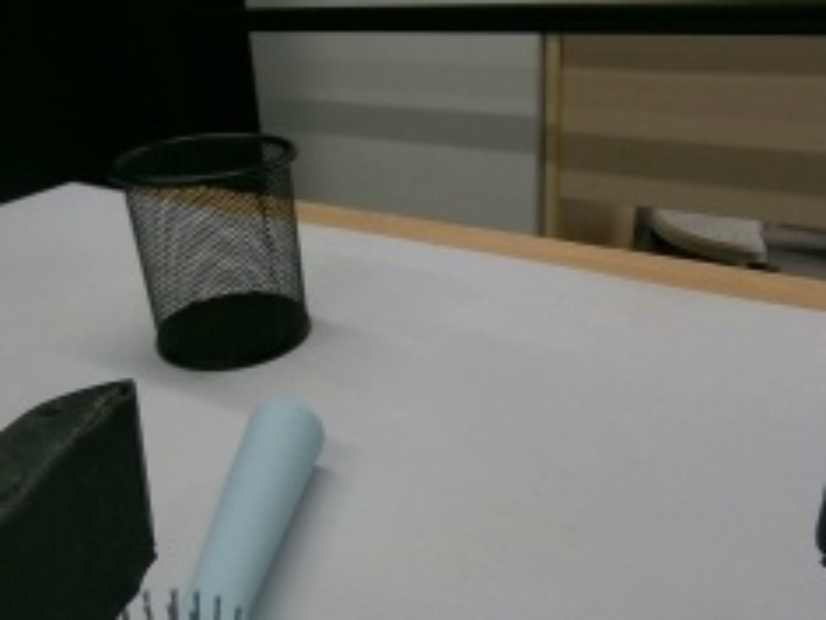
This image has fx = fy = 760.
[request] Is the cup near x=211, y=201 small enough across to fit a 0.043 metres opening?
[reply] No.
[request] Can u tell how long the cup near x=211, y=201 is
[reply] 0.123 metres.
[request] The handle is how far from the camera?
[reply] 0.271 metres.
